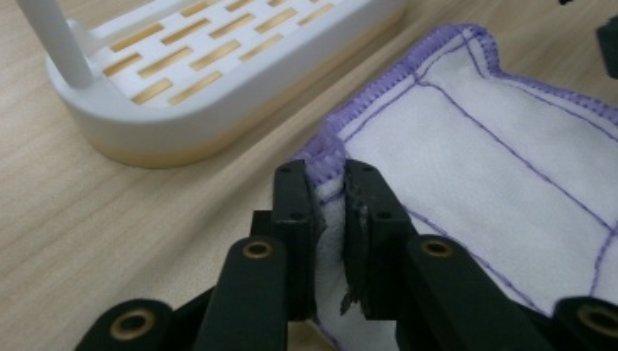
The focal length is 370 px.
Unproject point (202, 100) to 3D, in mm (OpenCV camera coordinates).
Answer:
(-31, -22, 106)

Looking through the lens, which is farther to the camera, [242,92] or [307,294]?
[242,92]

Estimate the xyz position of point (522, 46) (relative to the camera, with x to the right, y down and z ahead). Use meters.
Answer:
(0.101, -0.061, 0.176)

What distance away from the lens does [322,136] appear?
0.117 meters

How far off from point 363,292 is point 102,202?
85mm

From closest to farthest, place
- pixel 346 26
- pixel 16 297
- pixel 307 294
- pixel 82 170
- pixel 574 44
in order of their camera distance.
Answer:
pixel 307 294, pixel 16 297, pixel 82 170, pixel 346 26, pixel 574 44

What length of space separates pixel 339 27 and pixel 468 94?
54 mm

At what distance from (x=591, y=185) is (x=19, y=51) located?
8.28 inches

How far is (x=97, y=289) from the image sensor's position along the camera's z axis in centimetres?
10.0

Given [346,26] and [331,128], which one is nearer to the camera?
[331,128]

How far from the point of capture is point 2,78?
0.436 feet

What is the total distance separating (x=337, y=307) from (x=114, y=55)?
0.115 meters

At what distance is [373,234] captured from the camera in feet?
0.236

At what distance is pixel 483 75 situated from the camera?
15.1 cm

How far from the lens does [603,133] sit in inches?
5.26

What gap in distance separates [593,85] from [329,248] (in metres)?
0.154

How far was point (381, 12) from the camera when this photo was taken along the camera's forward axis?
6.08 inches

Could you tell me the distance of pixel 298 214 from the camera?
75 mm

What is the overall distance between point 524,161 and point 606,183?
2.4 centimetres

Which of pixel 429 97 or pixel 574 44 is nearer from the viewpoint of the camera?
pixel 429 97

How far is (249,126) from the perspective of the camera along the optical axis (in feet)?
0.426

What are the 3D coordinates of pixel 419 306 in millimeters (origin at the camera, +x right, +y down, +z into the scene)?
(19, 22, 64)

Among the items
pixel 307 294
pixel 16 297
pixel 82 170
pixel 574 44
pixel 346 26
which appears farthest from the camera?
pixel 574 44
